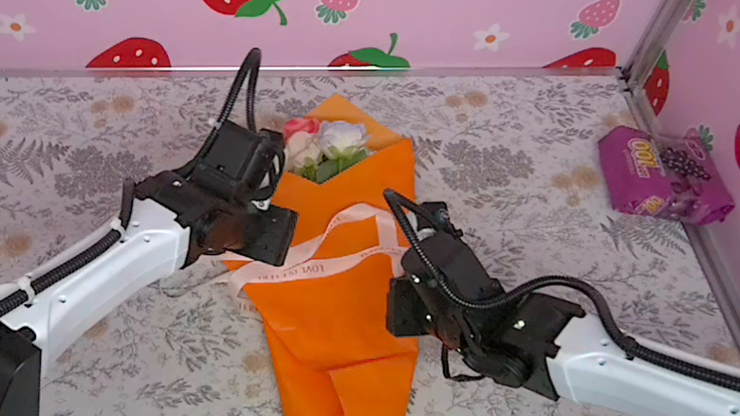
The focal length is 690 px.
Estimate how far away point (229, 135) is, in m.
0.693
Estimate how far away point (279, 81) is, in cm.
122.7
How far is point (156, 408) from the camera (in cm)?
86.9
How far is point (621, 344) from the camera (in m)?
0.552
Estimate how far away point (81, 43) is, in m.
1.221
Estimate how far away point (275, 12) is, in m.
1.185
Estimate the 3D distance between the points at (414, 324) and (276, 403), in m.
0.220
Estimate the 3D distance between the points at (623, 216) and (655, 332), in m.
0.186
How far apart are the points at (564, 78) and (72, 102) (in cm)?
87.3
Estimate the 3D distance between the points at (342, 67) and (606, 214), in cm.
50.9
